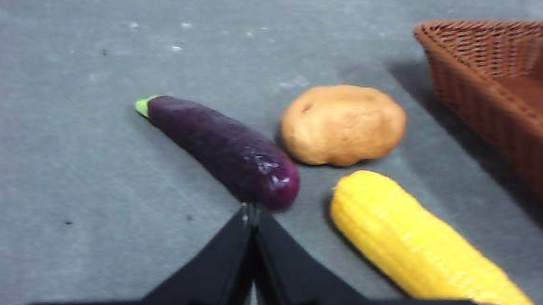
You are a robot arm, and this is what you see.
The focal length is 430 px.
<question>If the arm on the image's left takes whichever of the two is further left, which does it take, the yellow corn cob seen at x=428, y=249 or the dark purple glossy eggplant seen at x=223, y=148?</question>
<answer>the dark purple glossy eggplant</answer>
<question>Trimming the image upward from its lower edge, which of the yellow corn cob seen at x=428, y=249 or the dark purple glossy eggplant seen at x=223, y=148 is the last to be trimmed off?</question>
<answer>the dark purple glossy eggplant</answer>
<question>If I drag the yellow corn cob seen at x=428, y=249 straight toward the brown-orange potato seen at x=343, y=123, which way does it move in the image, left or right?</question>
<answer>left</answer>
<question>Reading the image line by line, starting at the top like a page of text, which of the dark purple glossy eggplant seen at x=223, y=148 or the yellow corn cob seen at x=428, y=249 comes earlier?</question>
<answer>the dark purple glossy eggplant</answer>
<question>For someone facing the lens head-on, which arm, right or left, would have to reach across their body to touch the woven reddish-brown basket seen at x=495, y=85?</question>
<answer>right</answer>
